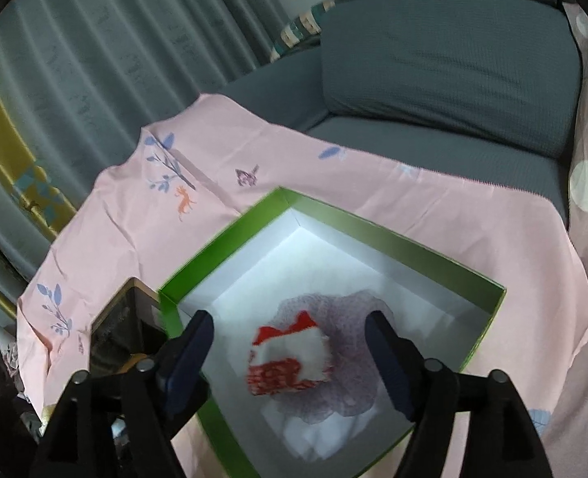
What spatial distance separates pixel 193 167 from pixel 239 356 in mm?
432

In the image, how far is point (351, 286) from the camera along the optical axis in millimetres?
249

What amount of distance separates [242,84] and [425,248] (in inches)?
28.33

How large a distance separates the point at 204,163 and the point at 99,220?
0.33 m

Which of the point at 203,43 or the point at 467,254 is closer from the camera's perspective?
the point at 467,254

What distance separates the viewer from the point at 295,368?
151 millimetres

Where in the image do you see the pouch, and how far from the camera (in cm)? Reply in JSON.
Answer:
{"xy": [290, 368], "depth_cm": 15.2}

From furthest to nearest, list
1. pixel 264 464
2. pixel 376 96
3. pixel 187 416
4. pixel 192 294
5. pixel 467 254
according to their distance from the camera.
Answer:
1. pixel 376 96
2. pixel 192 294
3. pixel 467 254
4. pixel 264 464
5. pixel 187 416

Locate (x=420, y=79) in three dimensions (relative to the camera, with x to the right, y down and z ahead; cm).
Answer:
(24.4, -31.2, 37.0)

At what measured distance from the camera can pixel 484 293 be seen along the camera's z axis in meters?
0.13

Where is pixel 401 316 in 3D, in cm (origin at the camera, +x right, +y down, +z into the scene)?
(9.6, 6.9, 20.2)

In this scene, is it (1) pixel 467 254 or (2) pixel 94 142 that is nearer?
(1) pixel 467 254

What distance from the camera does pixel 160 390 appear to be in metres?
0.06

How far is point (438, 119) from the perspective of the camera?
386 millimetres

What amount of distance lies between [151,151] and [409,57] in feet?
2.07

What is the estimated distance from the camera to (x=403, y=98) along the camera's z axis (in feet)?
1.38

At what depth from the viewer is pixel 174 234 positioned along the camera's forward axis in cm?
49.6

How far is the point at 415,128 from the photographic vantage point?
45.0cm
